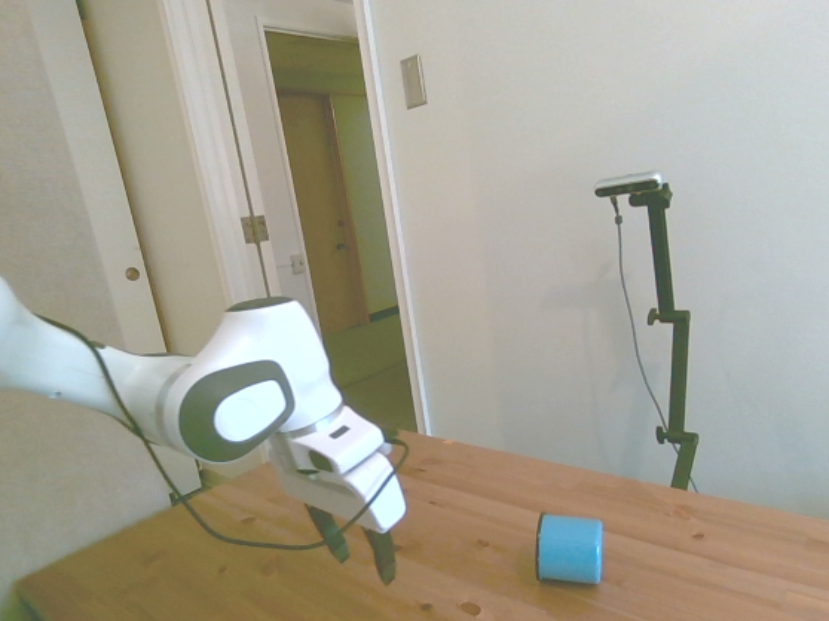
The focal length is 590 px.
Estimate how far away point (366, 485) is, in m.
0.588
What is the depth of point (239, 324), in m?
0.561
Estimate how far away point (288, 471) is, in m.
0.702
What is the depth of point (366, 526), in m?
0.643
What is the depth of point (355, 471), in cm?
59.1
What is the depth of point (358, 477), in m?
0.587
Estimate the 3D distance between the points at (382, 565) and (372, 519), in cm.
8.8
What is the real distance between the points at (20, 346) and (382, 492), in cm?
33.5
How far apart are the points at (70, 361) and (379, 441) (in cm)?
29.3
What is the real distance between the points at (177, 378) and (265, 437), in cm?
9.7
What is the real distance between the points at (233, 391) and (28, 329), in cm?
16.0
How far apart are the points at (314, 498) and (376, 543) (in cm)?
9.4
